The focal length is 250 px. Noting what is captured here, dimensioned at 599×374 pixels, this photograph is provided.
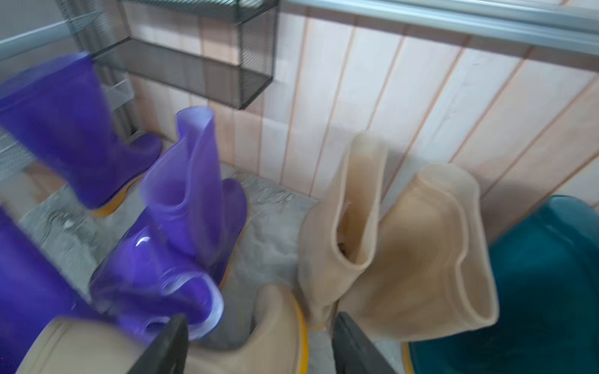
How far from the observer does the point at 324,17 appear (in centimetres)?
39.6

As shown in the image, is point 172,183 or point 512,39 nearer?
point 172,183

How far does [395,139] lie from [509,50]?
17.2 centimetres

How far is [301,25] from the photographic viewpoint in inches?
16.24

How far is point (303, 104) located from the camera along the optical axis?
493mm

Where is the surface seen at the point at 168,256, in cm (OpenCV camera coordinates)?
(-14.9, 7.4, 26.6)

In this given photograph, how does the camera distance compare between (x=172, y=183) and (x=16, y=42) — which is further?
(x=16, y=42)

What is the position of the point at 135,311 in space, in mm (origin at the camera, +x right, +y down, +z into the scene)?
(-189, 133, 263)

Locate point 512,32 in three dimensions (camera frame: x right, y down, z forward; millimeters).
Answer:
(237, -164, 324)

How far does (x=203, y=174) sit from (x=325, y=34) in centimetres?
29.5

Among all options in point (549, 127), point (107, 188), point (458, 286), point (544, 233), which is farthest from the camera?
point (107, 188)

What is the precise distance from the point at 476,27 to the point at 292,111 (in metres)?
0.288

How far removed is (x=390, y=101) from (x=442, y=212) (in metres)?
0.228

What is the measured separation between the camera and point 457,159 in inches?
18.13

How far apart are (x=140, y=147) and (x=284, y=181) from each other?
1.193ft

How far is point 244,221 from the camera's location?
0.508m

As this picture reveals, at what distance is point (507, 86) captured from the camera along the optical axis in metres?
0.382

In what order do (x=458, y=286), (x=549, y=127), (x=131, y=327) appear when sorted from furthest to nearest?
1. (x=549, y=127)
2. (x=131, y=327)
3. (x=458, y=286)

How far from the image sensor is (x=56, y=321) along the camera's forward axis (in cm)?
21.3

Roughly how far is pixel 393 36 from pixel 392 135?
151mm

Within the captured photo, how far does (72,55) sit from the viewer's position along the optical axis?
37.1cm

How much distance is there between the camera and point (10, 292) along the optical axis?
8.21 inches
